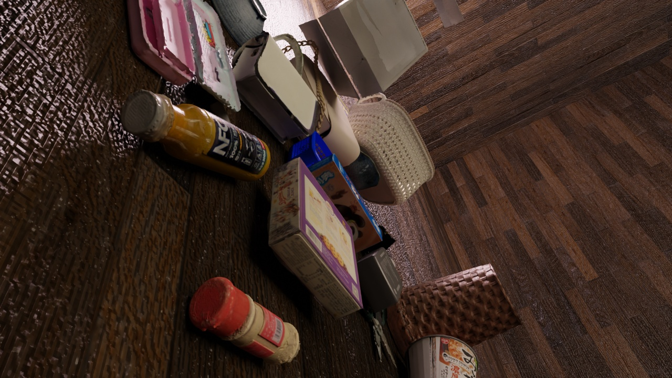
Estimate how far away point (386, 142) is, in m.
1.035
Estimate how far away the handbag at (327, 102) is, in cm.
93.9
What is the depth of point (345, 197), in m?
0.703
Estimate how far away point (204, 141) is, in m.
0.448
